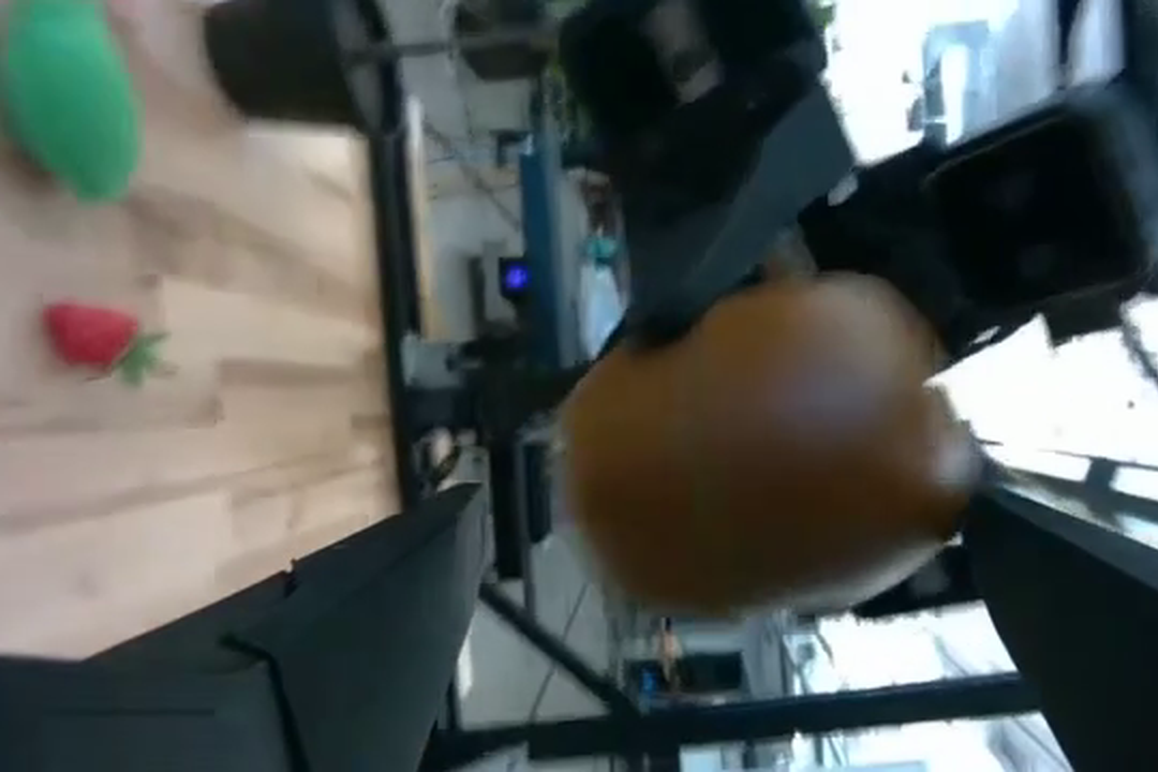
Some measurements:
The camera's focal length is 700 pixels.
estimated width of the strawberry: 29 mm
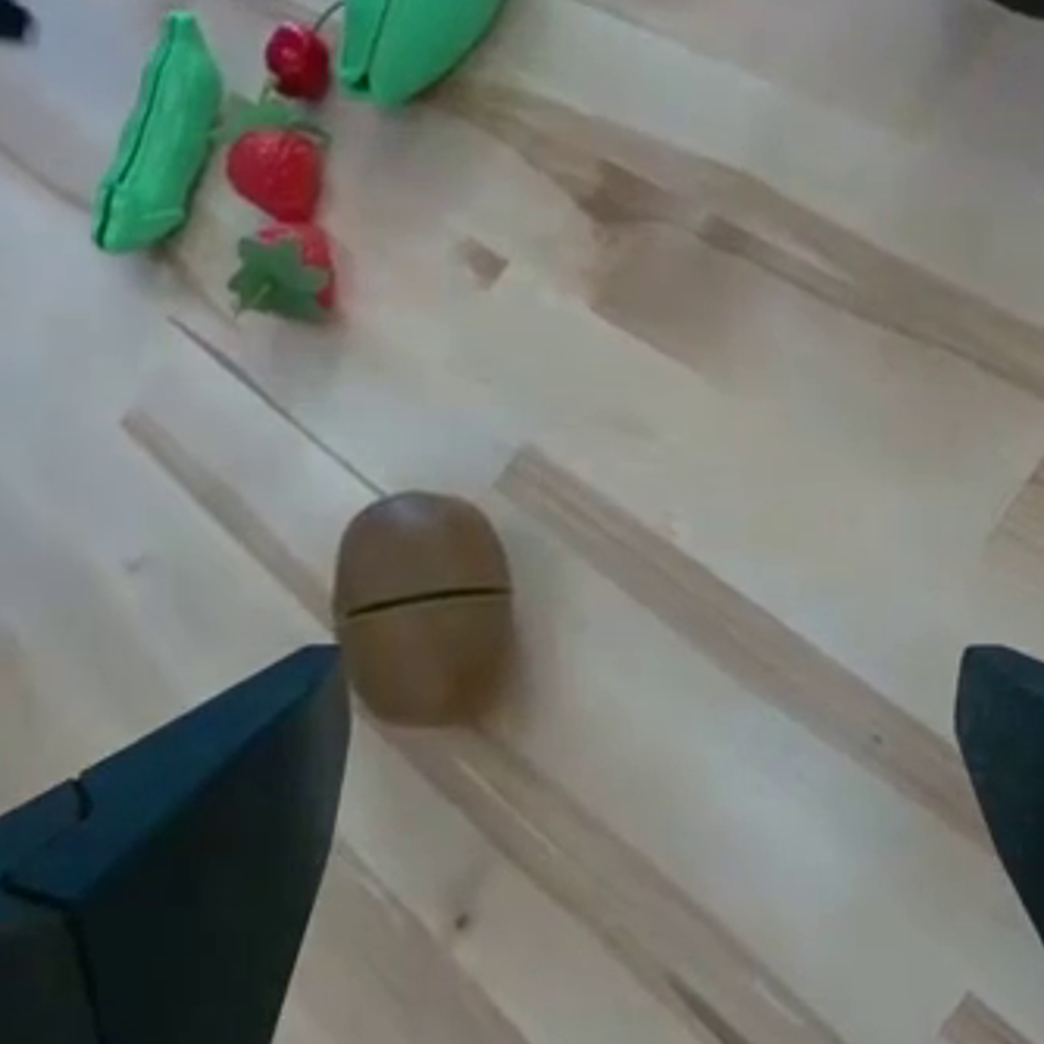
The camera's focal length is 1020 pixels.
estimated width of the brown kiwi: 47 mm
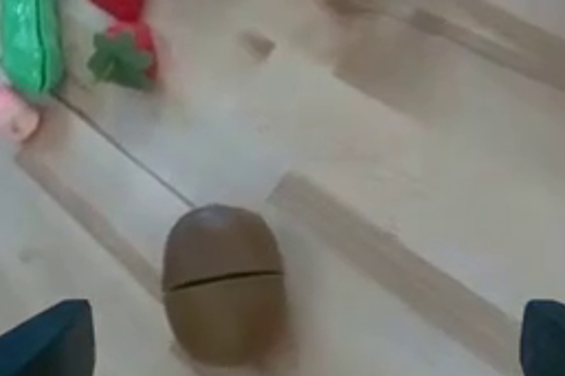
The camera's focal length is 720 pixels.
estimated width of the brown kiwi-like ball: 47 mm
